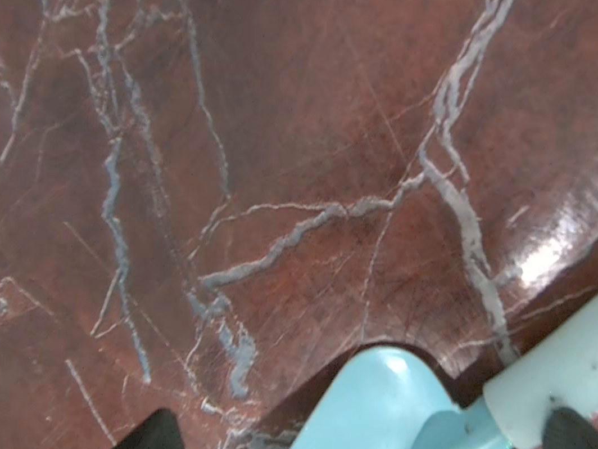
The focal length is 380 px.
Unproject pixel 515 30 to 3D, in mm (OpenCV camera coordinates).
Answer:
(55, -46, 87)

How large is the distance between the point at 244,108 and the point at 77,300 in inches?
3.18

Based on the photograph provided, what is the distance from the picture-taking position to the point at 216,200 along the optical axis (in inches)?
4.58

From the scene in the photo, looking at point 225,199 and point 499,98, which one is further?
point 225,199

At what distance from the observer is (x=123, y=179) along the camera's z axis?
12.2cm

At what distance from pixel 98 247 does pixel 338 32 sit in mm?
94

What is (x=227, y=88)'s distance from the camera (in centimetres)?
10.8

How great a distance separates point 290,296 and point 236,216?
27 mm

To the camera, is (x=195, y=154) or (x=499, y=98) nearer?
(x=499, y=98)

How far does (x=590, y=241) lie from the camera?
0.092 meters

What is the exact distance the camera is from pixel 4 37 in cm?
12.1

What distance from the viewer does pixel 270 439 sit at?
13.1cm

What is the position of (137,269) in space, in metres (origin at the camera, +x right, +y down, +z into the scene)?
(-0.049, 0.013, 0.128)

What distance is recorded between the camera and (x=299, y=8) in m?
0.099

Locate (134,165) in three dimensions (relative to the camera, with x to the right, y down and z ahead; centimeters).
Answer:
(-4.7, -1.6, 12.0)

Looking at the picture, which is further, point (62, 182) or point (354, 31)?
point (62, 182)

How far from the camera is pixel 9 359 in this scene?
5.79 inches

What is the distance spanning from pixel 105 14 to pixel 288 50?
52 mm

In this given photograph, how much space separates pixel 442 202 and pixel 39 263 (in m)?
0.127

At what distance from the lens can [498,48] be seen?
8.9 cm

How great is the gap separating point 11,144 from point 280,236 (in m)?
0.085
